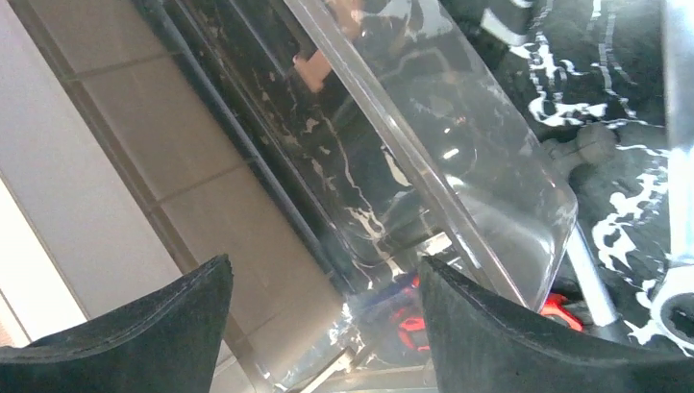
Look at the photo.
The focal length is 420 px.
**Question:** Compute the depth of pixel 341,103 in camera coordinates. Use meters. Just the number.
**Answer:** 0.281

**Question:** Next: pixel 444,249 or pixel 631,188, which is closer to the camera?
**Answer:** pixel 631,188

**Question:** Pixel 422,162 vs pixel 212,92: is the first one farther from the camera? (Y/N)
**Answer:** N

